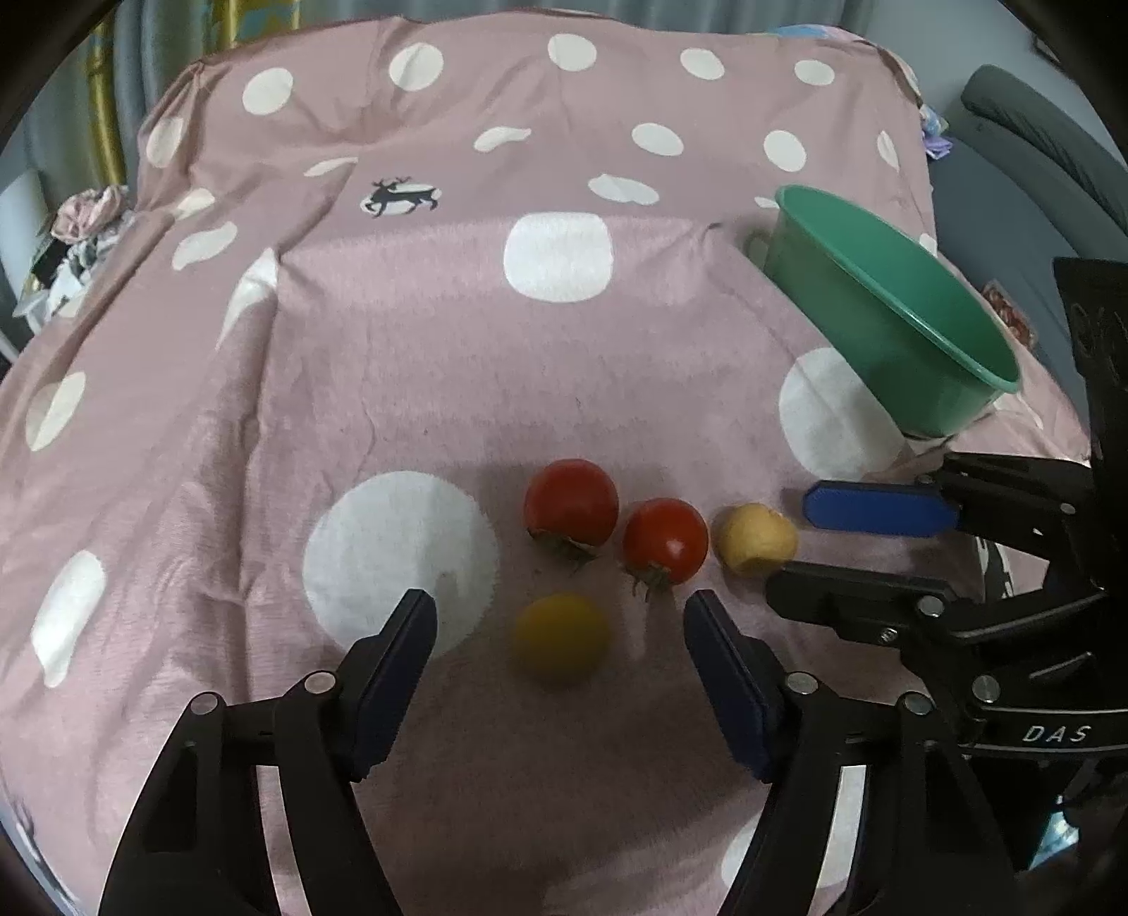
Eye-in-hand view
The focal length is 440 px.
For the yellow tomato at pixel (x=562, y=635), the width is 26 mm.
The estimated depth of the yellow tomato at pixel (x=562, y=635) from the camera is 110 mm.
